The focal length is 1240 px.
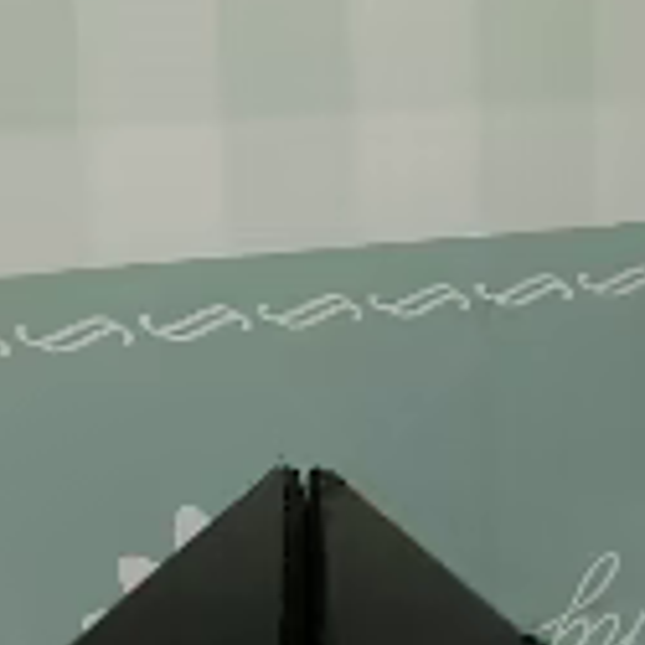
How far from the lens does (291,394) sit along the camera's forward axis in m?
0.372

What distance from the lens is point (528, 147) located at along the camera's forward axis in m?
0.382

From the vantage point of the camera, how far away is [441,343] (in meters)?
0.383

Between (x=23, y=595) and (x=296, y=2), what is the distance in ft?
0.618

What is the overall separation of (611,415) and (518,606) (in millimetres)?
69

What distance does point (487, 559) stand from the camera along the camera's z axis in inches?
15.68

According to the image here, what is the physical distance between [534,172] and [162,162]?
0.115m

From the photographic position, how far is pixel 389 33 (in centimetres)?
36.4

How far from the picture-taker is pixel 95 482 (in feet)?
1.178

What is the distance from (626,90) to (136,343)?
171 mm

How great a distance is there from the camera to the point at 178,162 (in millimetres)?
352

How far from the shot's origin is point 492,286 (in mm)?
385

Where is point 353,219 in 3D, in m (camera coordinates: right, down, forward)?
(0.009, -0.031, 0.369)

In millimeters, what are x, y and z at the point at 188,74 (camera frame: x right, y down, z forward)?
(-38, -70, 349)

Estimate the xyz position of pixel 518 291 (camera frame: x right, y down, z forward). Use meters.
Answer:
(0.061, -0.010, 0.388)

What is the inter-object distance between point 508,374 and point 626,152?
79 millimetres

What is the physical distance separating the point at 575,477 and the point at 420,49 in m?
0.146

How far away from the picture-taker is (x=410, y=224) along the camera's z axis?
0.374 metres
